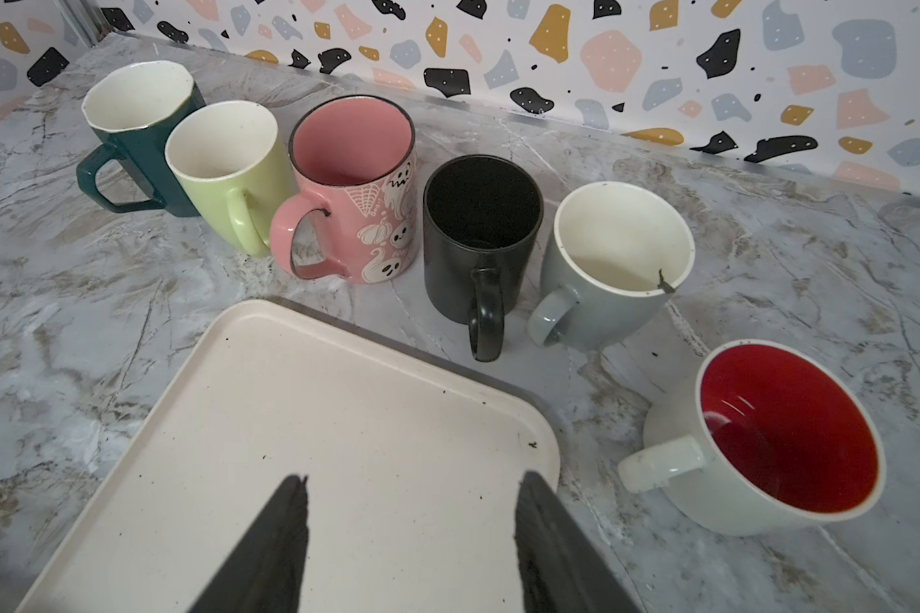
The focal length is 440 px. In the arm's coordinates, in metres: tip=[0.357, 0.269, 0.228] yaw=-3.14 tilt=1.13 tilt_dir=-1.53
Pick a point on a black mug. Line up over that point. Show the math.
Black mug: at (480, 199)
Where the gripper would land: (431, 570)
Error right in the picture ≈ 0.046 m
Error up in the picture ≈ 0.215 m
Picture right, in the arm's axes = (cos(yaw), sin(yaw)) = (cos(-3.14), sin(-3.14)) = (-1.000, -0.002)
Picture up, in the arm's axes = (-sin(yaw), cos(yaw)) = (0.002, -1.000)
Move = error right * picture right + error up * picture up = 0.046 * (-1.000, -0.002) + 0.215 * (0.002, -1.000) = (-0.046, -0.215) m
Target = tip + move = (0.357, 0.269) + (-0.046, -0.215) = (0.311, 0.054) m
Length of the move = sqrt((-0.046)^2 + (-0.215)^2) = 0.220 m
Lined up to begin with (within 0.02 m)? 0.220 >= 0.02, so no
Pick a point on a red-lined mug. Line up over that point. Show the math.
Red-lined mug: at (350, 148)
Where the gripper would land: (431, 570)
Error right in the picture ≈ -0.053 m
Error up in the picture ≈ 0.250 m
Picture right, in the arm's axes = (cos(yaw), sin(yaw)) = (cos(-3.14), sin(-3.14)) = (-1.000, -0.002)
Picture up, in the arm's axes = (-sin(yaw), cos(yaw)) = (0.002, -1.000)
Move = error right * picture right + error up * picture up = -0.053 * (-1.000, -0.002) + 0.250 * (0.002, -1.000) = (0.053, -0.250) m
Target = tip + move = (0.357, 0.269) + (0.053, -0.250) = (0.410, 0.019) m
Length of the move = sqrt(0.053^2 + (-0.250)^2) = 0.256 m
Lined up to begin with (within 0.02 m)? 0.256 >= 0.02, so no
